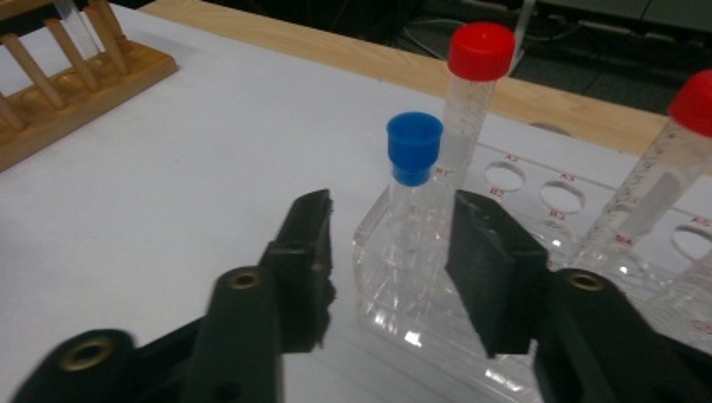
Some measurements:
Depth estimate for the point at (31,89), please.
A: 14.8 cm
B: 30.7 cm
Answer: B
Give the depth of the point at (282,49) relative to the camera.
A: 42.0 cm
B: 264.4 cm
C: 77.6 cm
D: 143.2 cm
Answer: A
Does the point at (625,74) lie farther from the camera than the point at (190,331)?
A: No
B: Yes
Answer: B
